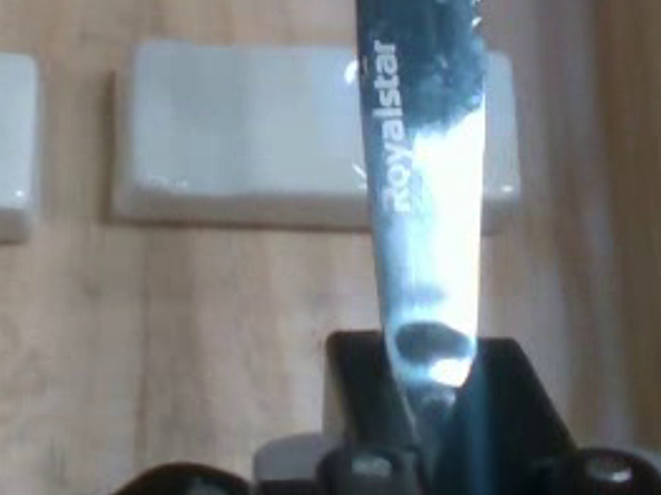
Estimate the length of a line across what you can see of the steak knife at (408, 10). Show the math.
True size ≈ 1.4 cm
Edge pixels: (358, 12), (479, 8)
Size in pixels = sqrt((479 - 358)^2 + (12 - 8)^2) = 121 px
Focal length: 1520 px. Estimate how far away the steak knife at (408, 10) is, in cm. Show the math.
Distance = focal length * true size / size in pixels = 1520 * 1.4 / 121 = 17.6 cm
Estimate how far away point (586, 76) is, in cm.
30.8
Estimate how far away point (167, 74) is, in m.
0.28
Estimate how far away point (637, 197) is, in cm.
29.4
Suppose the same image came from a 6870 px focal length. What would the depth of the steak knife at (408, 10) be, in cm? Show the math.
Distance = focal length * true size / size in pixels = 6870 * 1.4 / 121 = 79.5 cm
